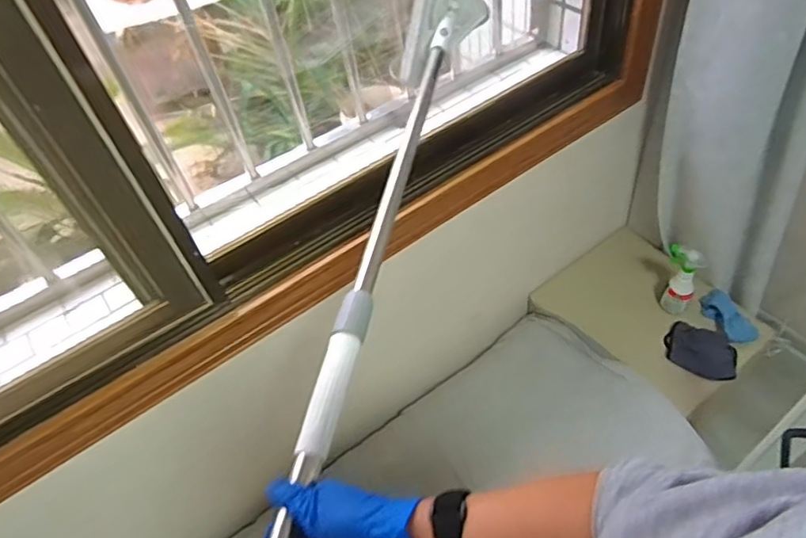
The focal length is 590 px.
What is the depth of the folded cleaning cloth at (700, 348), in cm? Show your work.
Edges: (665, 352), (737, 352)
True size ≈ 17.8 cm
Apparent size = 737 − 665 = 72 px
Distance = focal length × true size ÷ apparent size = 590 × 17.8 ÷ 72 = 145.9 cm
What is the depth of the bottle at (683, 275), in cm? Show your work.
Edges: (686, 249), (674, 314)
True size ≈ 16.5 cm
Apparent size = √((686 − 674)² + (314 − 249)²) = 66 px
Distance = focal length × true size ÷ apparent size = 590 × 16.5 ÷ 66 = 147.5 cm
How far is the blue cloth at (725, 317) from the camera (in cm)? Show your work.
Edges: (707, 294), (750, 344)
True size ≈ 16.8 cm
Apparent size = √((750 − 707)² + (344 − 294)²) = 66 px
Distance = focal length × true size ÷ apparent size = 590 × 16.8 ÷ 66 = 150.2 cm
